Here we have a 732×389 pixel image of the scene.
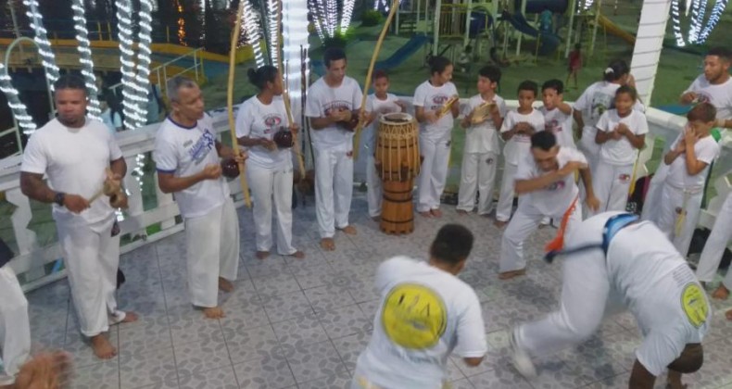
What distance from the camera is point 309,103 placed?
4.47 metres

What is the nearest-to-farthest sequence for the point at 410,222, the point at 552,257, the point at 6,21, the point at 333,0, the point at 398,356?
1. the point at 398,356
2. the point at 552,257
3. the point at 410,222
4. the point at 6,21
5. the point at 333,0

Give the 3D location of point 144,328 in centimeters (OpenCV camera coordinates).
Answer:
(-138, 83, 371)

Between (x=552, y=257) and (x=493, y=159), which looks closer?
(x=552, y=257)

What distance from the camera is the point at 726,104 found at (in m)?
4.46

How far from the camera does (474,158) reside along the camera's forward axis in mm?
5230

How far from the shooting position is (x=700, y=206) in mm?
4219

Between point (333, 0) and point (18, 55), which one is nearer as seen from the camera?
point (18, 55)

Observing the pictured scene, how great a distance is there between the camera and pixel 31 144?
2924 millimetres

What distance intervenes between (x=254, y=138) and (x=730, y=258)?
3.61 m

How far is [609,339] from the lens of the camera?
143 inches

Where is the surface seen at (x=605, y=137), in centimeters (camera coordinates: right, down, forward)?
(183, -44, 455)

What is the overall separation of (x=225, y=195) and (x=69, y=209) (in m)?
0.93

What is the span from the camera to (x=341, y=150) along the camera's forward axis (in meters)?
4.64

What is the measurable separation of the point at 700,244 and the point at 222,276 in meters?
3.60

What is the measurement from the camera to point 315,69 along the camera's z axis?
1405 cm

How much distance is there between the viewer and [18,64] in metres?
12.1

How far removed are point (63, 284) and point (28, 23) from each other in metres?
13.2

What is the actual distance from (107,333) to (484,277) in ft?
8.38

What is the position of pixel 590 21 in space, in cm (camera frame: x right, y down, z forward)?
(610, -469, 1617)

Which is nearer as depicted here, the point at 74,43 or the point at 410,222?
the point at 410,222

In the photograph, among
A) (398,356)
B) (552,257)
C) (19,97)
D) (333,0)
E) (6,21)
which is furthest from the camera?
(333,0)

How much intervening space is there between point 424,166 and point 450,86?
0.71 metres
